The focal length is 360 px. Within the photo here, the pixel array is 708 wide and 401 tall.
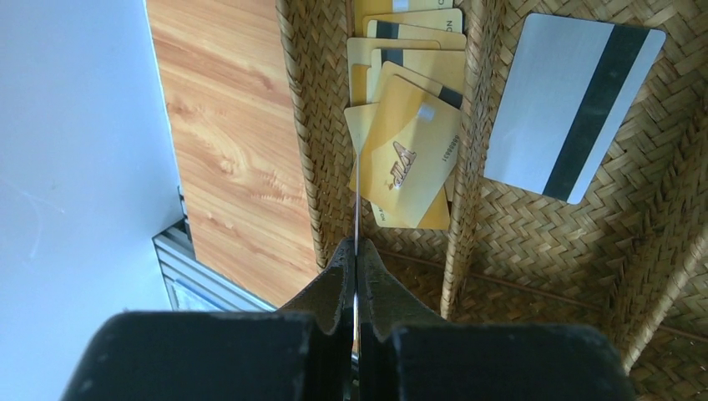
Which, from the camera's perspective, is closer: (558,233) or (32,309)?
(558,233)

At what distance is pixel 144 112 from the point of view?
366mm

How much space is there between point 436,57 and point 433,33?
11mm

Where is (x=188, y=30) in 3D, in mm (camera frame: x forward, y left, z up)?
(263, 127, 128)

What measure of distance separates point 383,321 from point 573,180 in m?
0.162

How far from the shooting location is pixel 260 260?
1.228 feet

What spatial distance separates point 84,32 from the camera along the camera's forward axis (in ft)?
0.949

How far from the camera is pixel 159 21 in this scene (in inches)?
10.70

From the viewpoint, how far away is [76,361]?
1.395 ft

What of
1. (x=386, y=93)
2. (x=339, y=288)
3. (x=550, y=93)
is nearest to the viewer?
(x=339, y=288)

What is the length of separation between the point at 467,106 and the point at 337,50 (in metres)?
0.099

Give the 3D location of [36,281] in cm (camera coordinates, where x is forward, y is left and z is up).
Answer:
(34.2, 31.1, -7.4)

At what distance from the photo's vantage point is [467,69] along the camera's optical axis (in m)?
0.129

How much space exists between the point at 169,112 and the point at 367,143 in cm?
20.4

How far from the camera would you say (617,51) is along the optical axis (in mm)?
153

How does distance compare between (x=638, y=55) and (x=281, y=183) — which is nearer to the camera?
(x=638, y=55)

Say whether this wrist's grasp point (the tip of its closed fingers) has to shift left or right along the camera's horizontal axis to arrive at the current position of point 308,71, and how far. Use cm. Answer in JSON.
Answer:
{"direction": "left", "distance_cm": 2.4}

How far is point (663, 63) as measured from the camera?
0.149 m

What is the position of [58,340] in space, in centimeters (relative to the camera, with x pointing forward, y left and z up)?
(39.3, 33.2, -15.0)

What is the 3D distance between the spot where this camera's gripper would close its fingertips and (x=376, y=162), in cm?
9.2

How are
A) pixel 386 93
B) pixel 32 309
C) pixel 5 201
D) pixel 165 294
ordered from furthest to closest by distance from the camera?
pixel 165 294 > pixel 32 309 > pixel 5 201 > pixel 386 93

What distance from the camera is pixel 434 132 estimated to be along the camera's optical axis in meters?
0.201

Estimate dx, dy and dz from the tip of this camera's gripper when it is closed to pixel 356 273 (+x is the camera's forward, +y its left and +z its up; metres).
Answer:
(-0.045, 0.000, -0.003)

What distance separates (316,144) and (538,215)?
0.439ft

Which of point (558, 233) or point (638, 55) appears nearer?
point (638, 55)

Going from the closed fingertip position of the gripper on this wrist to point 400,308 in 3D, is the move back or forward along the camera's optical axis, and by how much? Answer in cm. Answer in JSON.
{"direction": "back", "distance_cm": 7.0}

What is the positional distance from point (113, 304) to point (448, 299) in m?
0.440
